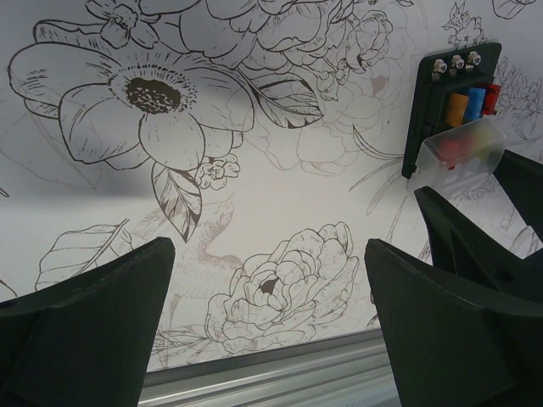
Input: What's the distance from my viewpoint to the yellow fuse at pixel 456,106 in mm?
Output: ~205 mm.
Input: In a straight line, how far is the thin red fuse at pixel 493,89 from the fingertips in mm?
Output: ~183 mm.
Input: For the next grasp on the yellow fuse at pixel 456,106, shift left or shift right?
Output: Right.
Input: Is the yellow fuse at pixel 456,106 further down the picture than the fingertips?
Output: No.
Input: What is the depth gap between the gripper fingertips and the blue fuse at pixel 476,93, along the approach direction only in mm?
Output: ~100 mm.
